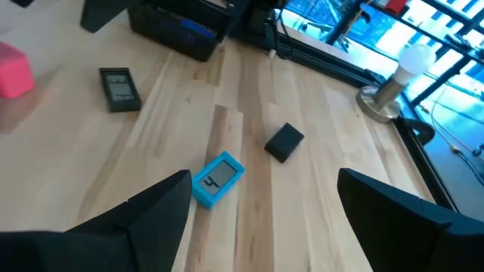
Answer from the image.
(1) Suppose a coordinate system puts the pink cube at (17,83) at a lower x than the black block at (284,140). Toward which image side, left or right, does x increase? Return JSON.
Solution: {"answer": "right"}
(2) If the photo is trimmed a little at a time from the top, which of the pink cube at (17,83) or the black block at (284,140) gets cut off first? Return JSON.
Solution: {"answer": "the pink cube"}
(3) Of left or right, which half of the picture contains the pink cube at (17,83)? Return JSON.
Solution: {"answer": "left"}
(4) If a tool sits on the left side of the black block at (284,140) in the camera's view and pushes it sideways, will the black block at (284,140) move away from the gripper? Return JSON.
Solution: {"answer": "yes"}
